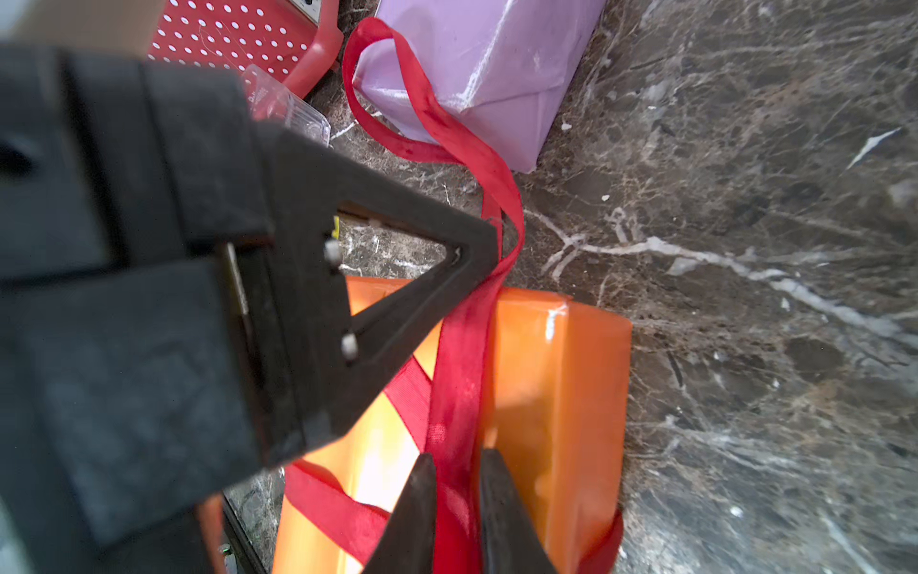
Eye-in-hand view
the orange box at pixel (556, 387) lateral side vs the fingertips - Right.
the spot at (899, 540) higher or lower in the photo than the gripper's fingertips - Lower.
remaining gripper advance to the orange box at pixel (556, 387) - 0.6 centimeters.
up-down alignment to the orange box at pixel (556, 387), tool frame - Up: 2.4 centimeters.
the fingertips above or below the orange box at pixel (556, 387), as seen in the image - Below.
